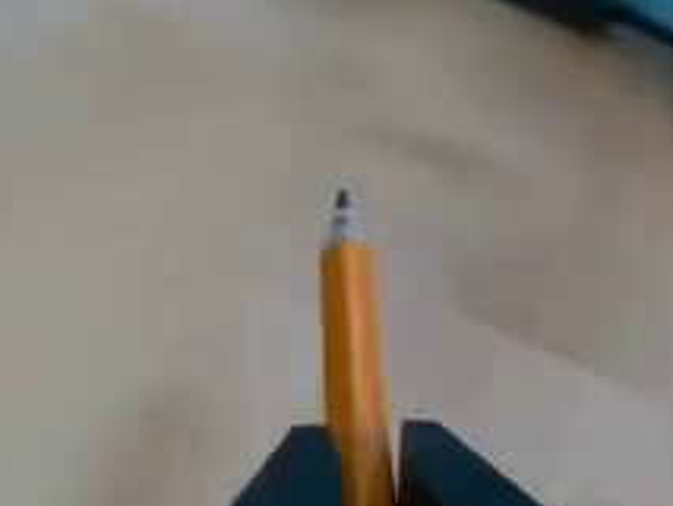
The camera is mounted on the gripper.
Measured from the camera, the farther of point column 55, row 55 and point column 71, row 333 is point column 55, row 55.
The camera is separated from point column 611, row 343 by 28 centimetres.
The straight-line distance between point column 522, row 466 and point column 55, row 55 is 18 centimetres.
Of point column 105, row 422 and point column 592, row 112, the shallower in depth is point column 105, row 422.
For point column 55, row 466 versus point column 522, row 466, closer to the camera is point column 55, row 466.
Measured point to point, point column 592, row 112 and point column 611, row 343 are 12 centimetres apart.
